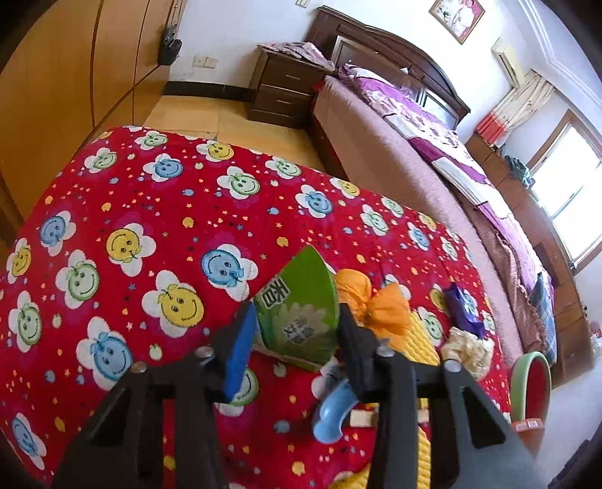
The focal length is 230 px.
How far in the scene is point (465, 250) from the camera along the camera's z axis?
316 mm

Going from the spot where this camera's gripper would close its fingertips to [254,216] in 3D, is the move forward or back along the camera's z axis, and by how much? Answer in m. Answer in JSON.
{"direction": "forward", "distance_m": 0.052}

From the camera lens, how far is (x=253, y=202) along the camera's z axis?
7.52 inches

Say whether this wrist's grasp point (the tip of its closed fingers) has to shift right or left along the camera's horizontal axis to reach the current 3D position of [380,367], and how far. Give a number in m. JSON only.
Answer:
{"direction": "right", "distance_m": 0.029}

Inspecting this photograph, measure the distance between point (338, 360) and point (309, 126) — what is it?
1.598 metres

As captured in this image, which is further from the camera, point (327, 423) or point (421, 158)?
point (421, 158)

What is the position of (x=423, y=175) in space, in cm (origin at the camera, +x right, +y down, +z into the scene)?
(47.7, -27.9, 76.0)

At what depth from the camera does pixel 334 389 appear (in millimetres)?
120

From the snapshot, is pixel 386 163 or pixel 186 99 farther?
pixel 186 99

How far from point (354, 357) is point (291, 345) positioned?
1.64 inches

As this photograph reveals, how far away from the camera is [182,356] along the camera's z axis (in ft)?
0.354

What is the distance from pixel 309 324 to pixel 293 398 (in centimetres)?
5.4

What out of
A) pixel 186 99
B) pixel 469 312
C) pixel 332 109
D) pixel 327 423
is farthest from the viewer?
pixel 186 99

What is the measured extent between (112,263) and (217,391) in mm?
117

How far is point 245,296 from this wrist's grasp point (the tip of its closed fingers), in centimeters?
3.6

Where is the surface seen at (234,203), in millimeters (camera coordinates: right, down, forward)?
(-52, -37, 183)

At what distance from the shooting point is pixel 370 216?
0.246 metres

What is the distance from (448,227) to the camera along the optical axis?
2.095ft

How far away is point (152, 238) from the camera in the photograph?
0.138 m

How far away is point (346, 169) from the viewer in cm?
108.9

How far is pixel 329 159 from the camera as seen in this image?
1.242 metres

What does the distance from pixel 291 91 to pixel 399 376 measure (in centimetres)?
160.9

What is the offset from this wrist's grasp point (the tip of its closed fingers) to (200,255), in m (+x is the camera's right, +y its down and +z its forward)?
(-0.066, -0.030, 0.016)

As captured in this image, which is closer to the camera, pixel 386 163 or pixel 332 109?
pixel 386 163

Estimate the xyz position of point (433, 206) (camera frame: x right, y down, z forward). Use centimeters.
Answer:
(46.1, -14.4, 68.4)

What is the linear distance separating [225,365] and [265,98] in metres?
1.583

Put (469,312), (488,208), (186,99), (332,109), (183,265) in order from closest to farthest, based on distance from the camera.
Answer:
(183,265) → (469,312) → (488,208) → (332,109) → (186,99)
